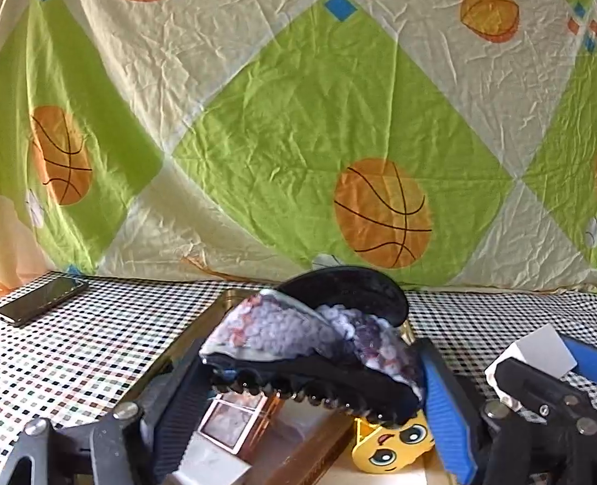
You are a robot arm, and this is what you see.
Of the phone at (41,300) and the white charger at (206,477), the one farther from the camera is the phone.
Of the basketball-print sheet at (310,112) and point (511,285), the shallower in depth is the basketball-print sheet at (310,112).
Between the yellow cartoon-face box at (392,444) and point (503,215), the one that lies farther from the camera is point (503,215).
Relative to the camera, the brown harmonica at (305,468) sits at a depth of 16.0 centimetres.
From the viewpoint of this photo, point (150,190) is 46.4 centimetres away.
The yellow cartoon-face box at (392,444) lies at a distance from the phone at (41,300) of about 47.0 centimetres.
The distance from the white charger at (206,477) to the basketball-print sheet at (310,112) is 42.4 centimetres.
